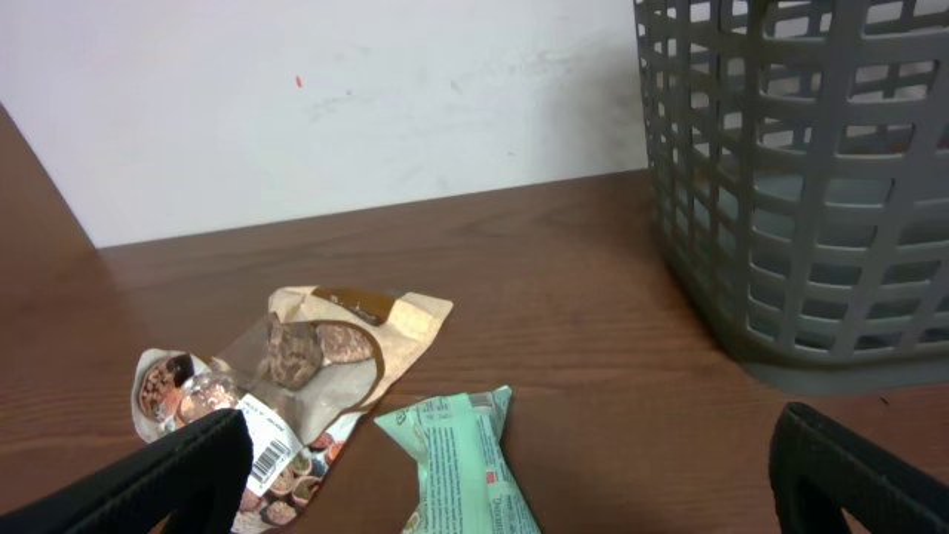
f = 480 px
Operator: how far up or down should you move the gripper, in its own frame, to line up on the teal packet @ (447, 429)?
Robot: down by 113mm
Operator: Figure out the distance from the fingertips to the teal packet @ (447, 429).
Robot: approximately 163mm
